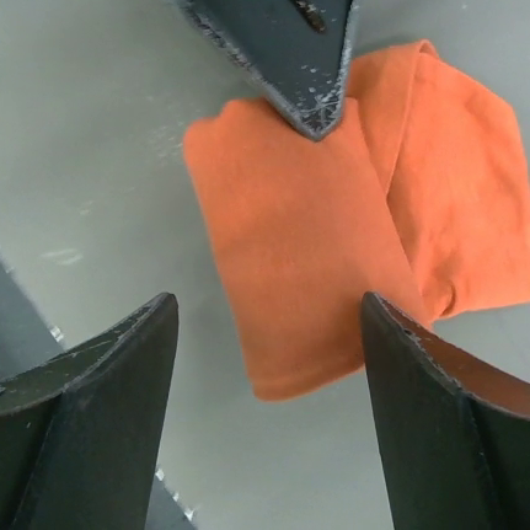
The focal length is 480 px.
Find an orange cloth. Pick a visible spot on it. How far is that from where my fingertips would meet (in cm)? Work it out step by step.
Where the fingertips would meet: pixel (269, 304), depth ≈ 14.9 cm
Orange cloth: pixel (408, 207), depth ≈ 16.8 cm
Forward = object depth − fingertip depth = 16.8 − 14.9 = 1.9 cm
Right of the fingertips ≈ 4.8 cm
Down from the fingertips ≈ -3.1 cm
Distance = √(forward² + right² + down²) = √(1.9² + 4.8² + (-3.1)²) = 6.0 cm
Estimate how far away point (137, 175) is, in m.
0.164
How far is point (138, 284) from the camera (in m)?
0.168
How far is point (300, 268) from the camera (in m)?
0.149
